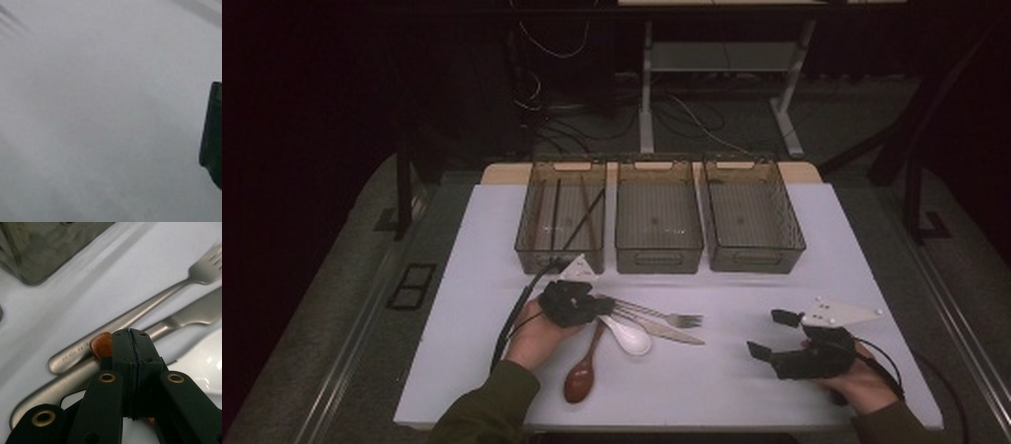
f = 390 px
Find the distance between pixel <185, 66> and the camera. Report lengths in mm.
The estimated depth of pixel <185, 66> from the camera is 176 mm.
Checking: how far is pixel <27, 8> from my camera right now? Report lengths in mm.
Relative to the camera, pixel <27, 8> sits at a depth of 188 mm.
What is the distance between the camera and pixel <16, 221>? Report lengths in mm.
The distance from the camera to pixel <16, 221> is 131 mm.
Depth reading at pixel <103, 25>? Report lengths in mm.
By my estimate, pixel <103, 25> is 186 mm from the camera.
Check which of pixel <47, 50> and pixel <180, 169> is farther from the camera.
Seen from the camera, of pixel <47, 50> and pixel <180, 169> the further one is pixel <47, 50>.
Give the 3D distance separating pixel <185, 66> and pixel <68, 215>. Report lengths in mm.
The segment joining pixel <185, 66> and pixel <68, 215> has a length of 83 mm.
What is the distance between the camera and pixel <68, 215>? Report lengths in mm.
In this image, the depth of pixel <68, 215> is roughly 134 mm.
